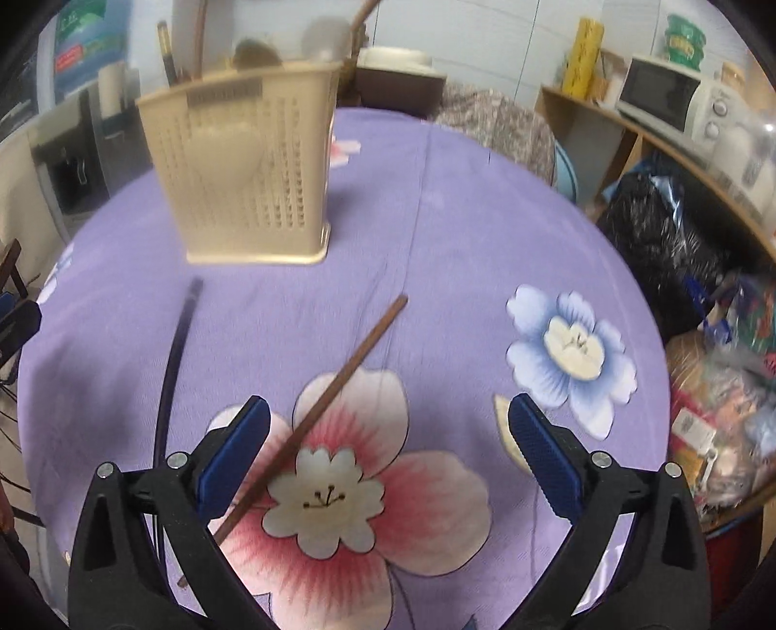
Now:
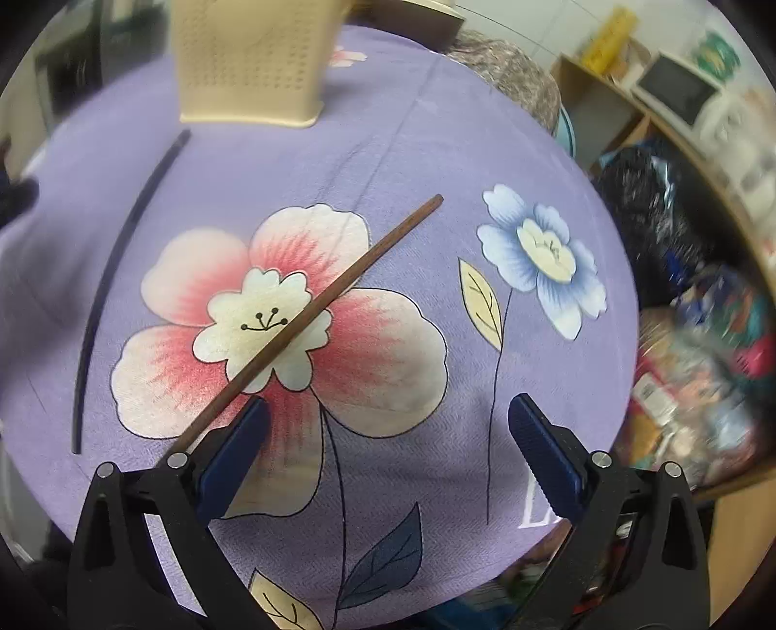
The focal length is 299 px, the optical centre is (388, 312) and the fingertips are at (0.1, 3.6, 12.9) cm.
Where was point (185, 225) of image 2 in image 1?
[223, 400]
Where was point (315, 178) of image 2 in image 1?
[340, 333]
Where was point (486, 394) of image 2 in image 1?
[527, 520]
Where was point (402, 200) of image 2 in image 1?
[430, 342]
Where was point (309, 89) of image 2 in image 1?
[312, 219]
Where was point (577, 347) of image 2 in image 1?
[611, 442]
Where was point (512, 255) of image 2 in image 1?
[543, 370]
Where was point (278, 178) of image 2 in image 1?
[303, 338]
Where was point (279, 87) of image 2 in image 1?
[281, 225]
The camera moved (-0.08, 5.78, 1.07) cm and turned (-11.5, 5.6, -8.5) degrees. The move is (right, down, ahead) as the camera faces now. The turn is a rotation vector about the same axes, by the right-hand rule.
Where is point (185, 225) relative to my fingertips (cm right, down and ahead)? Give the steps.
Same point in image 1: (223, 400)
Lens distortion: too large to triangulate
Depth by eye ≈ 13.9 cm
Right of the camera ≈ -11.9 cm
Down from the camera ≈ -5.1 cm
Offset = (right, down, depth) - fingertips = (-11.9, -5.1, 13.9) - (0.1, 3.6, 12.9) = (-12.0, -8.7, 1.0) cm
Between the fingers? no
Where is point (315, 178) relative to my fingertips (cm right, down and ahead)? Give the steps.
Same point in image 1: (340, 333)
Lens distortion: too large to triangulate
Depth by eye ≈ 18.1 cm
Right of the camera ≈ -4.9 cm
Down from the camera ≈ -8.9 cm
Offset = (right, down, depth) - fingertips = (-4.9, -8.9, 18.1) - (0.1, 3.6, 12.9) = (-5.0, -12.5, 5.2) cm
Between the fingers? no
